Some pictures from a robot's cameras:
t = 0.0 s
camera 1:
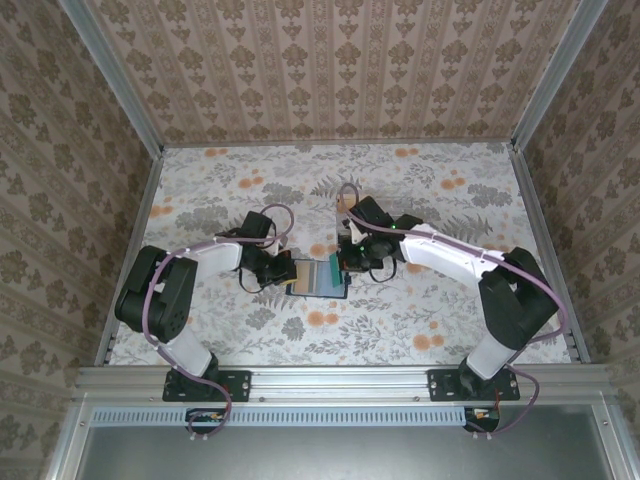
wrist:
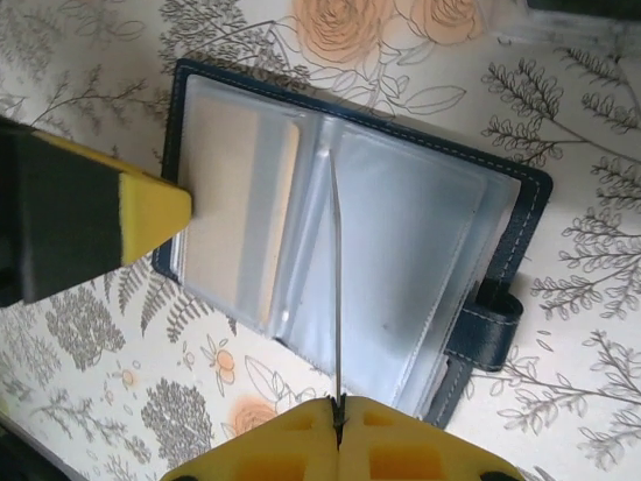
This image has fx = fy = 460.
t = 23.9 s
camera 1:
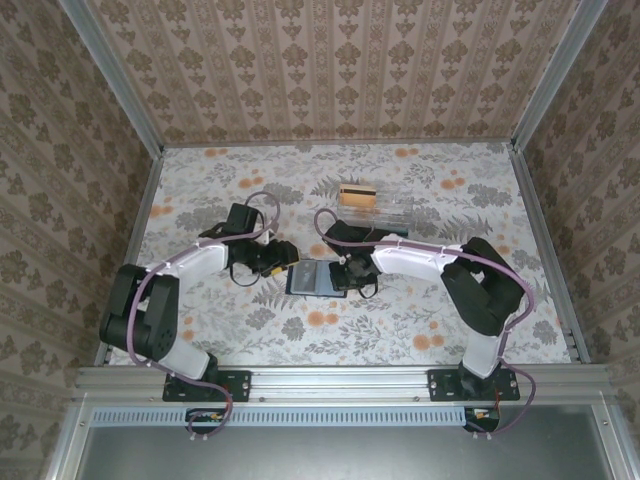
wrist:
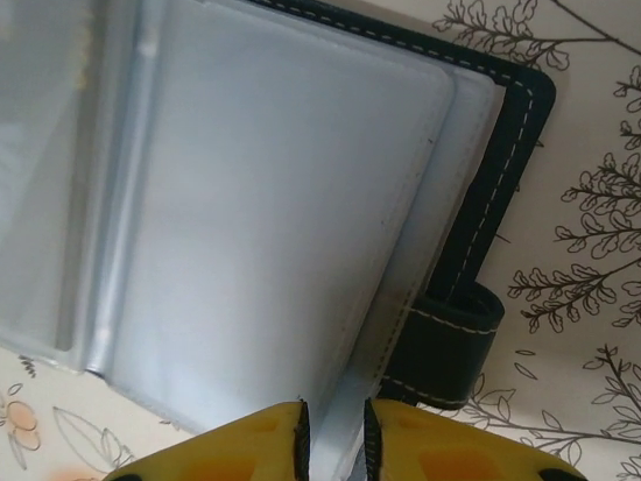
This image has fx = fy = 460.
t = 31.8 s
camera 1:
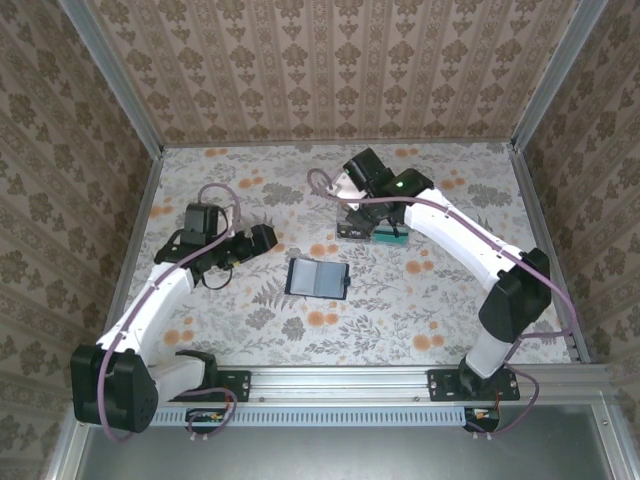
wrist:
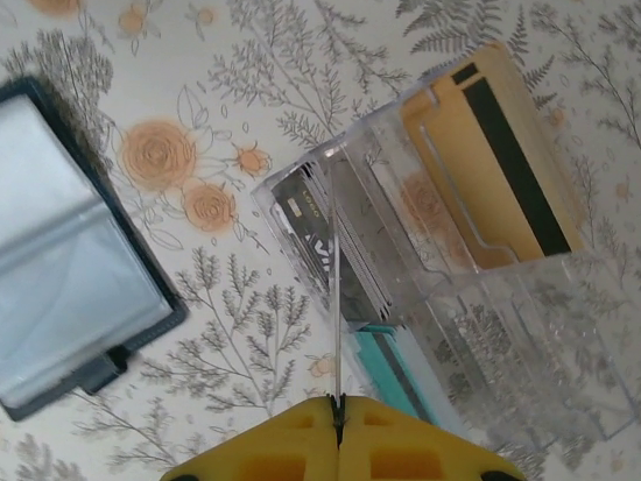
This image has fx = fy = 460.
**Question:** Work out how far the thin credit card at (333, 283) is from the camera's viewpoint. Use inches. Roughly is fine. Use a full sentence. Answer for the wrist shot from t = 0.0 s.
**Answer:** The estimated depth of the thin credit card at (333, 283) from the camera is 7 in.

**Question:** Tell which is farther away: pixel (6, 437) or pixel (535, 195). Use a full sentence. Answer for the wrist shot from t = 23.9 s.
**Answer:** Of pixel (6, 437) and pixel (535, 195), the one farther from the camera is pixel (6, 437).

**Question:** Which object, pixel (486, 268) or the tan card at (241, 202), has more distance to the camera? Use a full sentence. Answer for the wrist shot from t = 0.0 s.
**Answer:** Of pixel (486, 268) and the tan card at (241, 202), the one with the larger depth is the tan card at (241, 202).

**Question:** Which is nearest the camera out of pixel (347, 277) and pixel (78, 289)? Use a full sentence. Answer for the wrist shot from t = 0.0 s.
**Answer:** Comparing pixel (347, 277) and pixel (78, 289), the smaller distance from the camera belongs to pixel (347, 277).

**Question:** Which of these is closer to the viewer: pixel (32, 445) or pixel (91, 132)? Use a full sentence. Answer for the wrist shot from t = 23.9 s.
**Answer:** Of pixel (32, 445) and pixel (91, 132), the shallower in depth is pixel (91, 132).

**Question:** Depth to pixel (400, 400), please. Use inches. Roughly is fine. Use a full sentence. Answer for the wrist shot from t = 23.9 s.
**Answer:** From the lens, pixel (400, 400) is about 4 in away.

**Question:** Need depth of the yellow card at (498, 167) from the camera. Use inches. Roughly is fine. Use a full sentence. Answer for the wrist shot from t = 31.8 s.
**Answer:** The yellow card at (498, 167) appears at a camera distance of 8 in.

